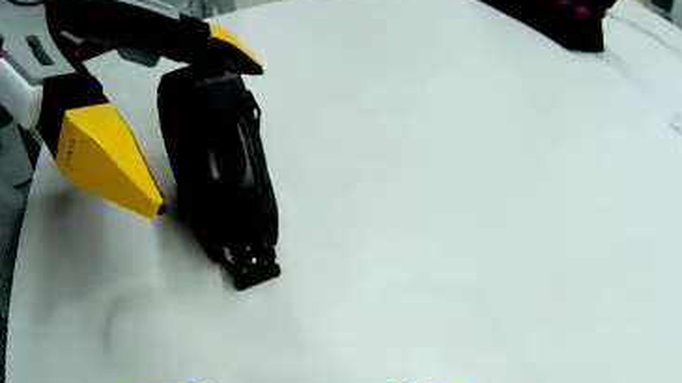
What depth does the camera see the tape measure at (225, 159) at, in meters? 0.184 m.
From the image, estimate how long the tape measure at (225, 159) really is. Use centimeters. 11.4 cm.
